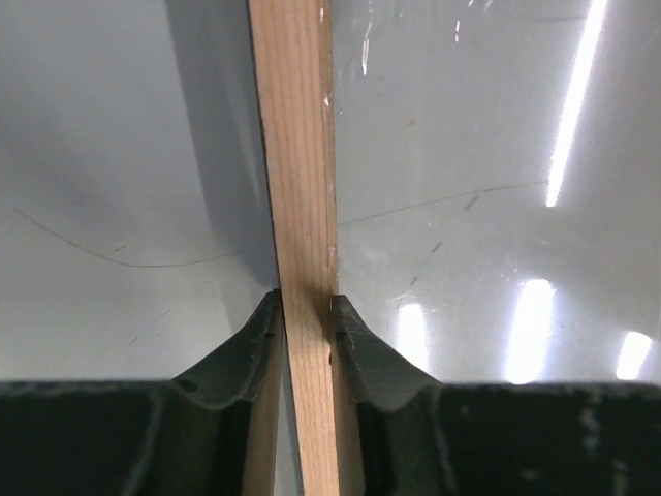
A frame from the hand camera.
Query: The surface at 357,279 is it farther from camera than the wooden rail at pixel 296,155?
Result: Yes
